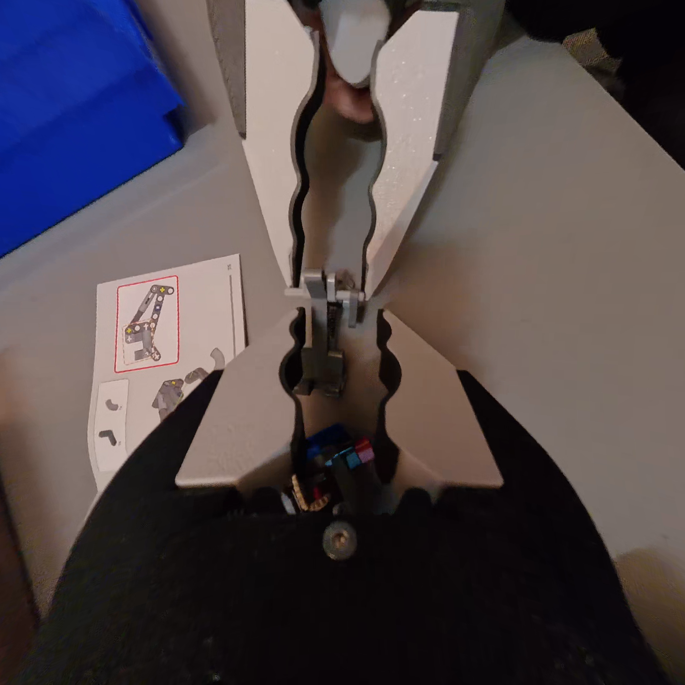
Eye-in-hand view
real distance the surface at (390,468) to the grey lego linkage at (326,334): 3.5 inches
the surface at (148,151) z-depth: 7.7 inches
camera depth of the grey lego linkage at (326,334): 6.0 inches
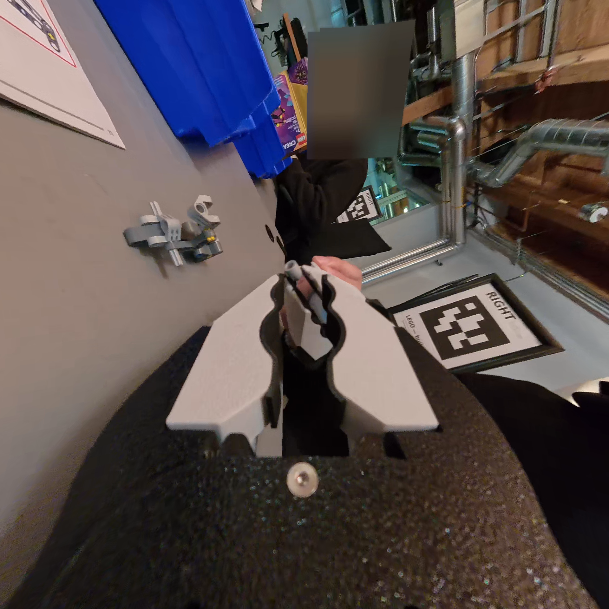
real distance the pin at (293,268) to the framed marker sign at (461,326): 25.7 inches
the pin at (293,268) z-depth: 5.8 inches
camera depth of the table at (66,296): 4.0 inches
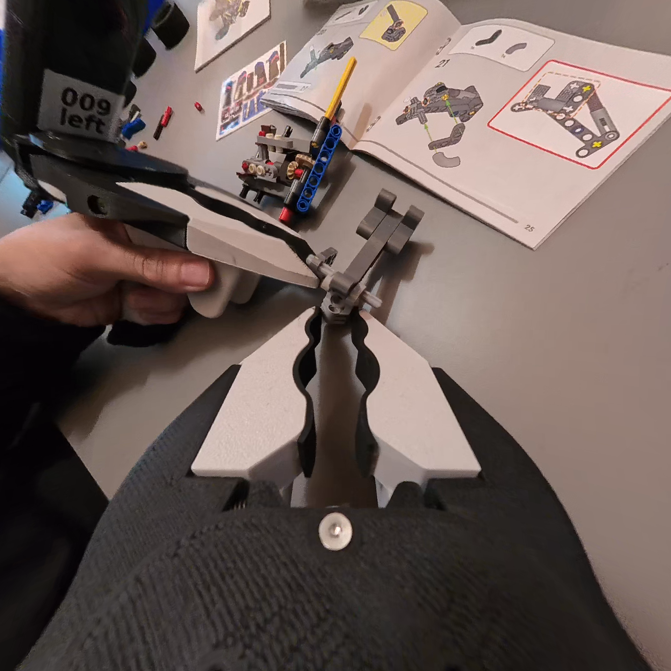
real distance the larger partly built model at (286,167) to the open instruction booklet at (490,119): 4.9 inches
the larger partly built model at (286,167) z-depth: 7.7 inches
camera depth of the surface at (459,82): 6.4 inches
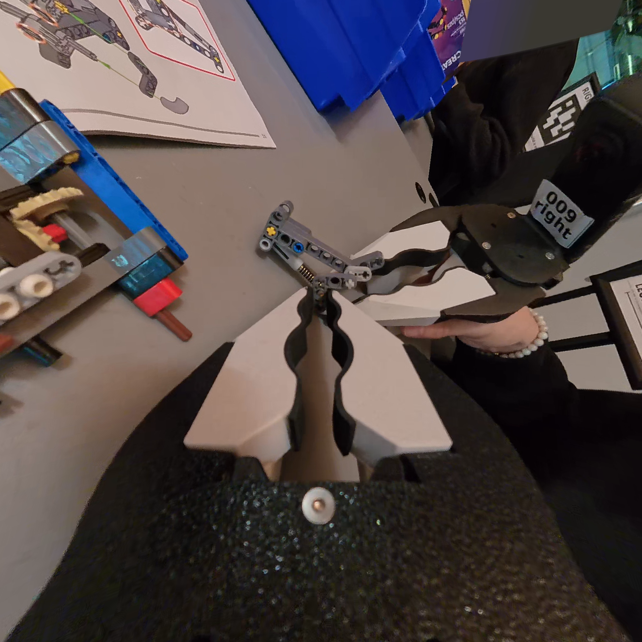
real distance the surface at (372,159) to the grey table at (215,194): 9.5 inches
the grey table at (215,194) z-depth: 5.6 inches
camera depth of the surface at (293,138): 8.1 inches
